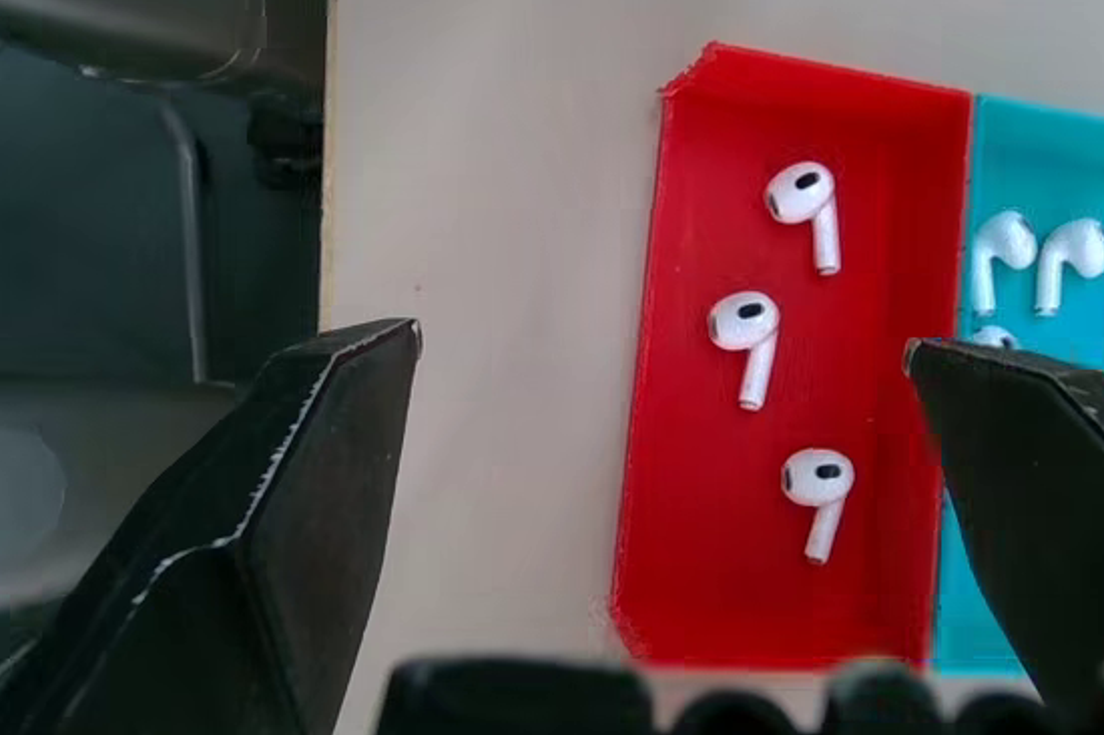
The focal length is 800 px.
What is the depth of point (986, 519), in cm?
8.6
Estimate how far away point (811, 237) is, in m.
0.222
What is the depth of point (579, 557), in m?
0.209
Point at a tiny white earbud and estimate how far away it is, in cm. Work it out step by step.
Position in the image: (1076, 243)
Edges: (1038, 285), (1102, 230)
Apparent span = sqrt((1102 - 1038)^2 + (285 - 230)^2) = 84 px
Real span ≈ 2.4 cm
Distance from the camera = focal length * real span / apparent span = 800 * 2.4 / 84 = 22.9 cm
